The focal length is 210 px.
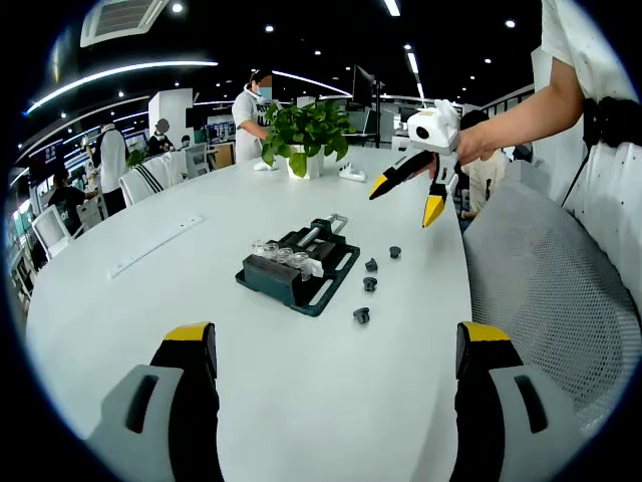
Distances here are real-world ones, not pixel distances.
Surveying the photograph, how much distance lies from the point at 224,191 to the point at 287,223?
15.22 inches

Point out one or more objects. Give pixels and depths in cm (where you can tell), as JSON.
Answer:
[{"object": "dark vise", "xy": [281, 276], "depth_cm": 22.7}, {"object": "mesh chair", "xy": [547, 300]}]

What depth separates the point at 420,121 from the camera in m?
0.268

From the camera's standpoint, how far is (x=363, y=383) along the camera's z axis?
0.157 metres

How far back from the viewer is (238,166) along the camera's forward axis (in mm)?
1086

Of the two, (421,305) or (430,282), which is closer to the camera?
(421,305)

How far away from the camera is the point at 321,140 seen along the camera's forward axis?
666mm

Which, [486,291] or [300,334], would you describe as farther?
[486,291]

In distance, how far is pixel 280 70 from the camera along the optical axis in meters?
3.980

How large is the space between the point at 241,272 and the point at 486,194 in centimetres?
118.2

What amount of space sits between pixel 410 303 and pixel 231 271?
0.259 meters

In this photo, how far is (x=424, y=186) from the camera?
2.319 ft

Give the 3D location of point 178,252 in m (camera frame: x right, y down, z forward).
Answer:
(-0.300, 0.033, 0.333)

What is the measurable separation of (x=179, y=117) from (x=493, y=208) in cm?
634.3

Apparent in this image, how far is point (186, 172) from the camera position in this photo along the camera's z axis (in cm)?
92.3

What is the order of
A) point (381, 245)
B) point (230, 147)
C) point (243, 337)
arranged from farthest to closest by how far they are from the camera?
point (230, 147) → point (381, 245) → point (243, 337)

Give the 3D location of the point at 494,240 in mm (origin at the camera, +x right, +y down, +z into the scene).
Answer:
(277, 8, 285)

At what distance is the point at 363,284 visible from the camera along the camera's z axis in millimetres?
276
